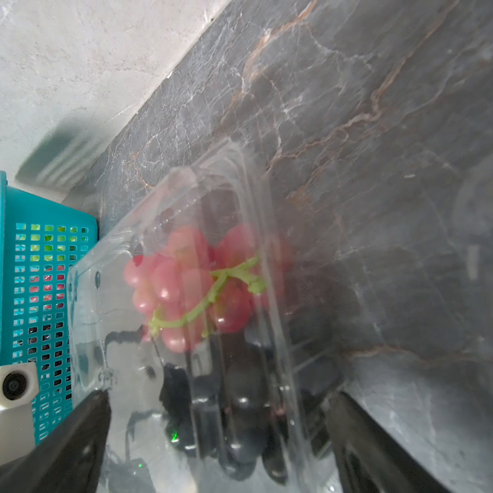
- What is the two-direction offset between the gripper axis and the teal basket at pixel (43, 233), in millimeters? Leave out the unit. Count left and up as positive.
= (201, -37)
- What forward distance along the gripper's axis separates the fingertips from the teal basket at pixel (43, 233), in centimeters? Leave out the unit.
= 21.8
